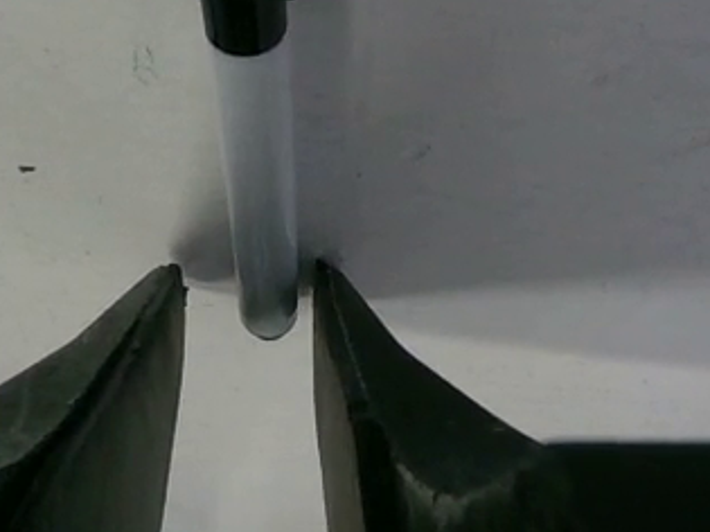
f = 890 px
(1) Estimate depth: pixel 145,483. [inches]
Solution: 4.4 in
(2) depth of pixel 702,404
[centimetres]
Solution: 17.3 cm
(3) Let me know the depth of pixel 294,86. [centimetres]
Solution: 10.5 cm
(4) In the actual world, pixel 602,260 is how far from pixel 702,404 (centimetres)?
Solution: 5.5 cm
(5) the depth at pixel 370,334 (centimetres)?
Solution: 11.4 cm
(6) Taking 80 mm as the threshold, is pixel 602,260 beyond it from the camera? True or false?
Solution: True
